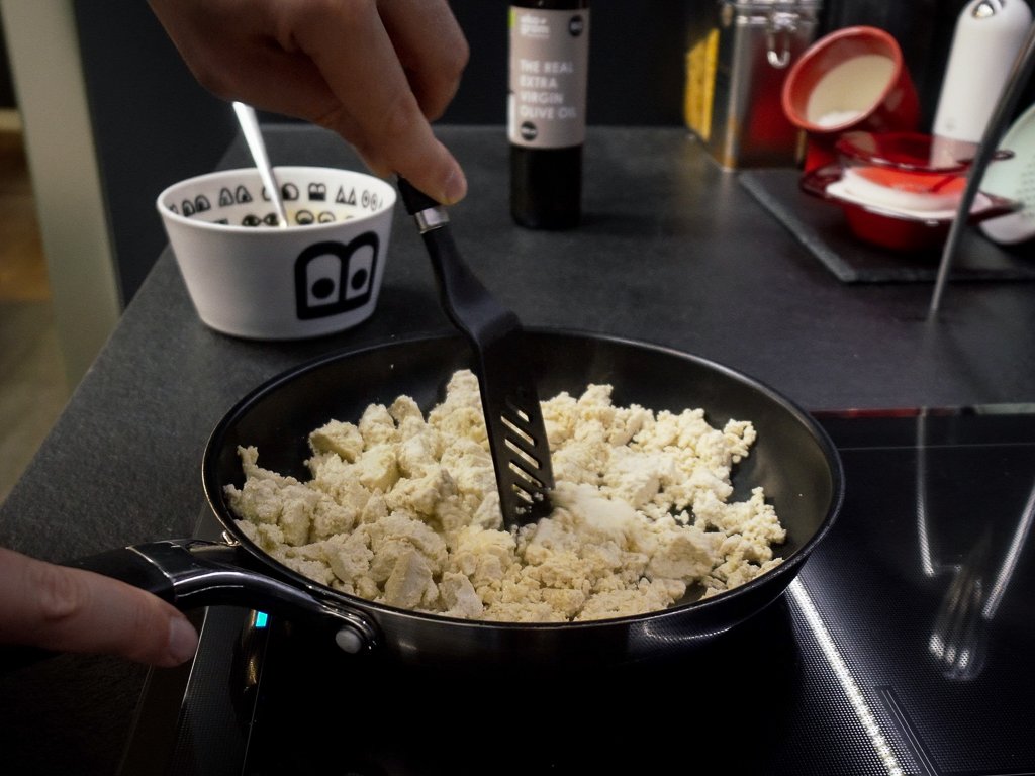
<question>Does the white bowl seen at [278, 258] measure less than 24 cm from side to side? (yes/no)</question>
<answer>Yes.</answer>
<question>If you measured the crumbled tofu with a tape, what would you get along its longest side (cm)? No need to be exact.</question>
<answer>Around 25 cm.</answer>
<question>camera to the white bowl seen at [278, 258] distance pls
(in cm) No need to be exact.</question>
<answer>Around 85 cm.</answer>
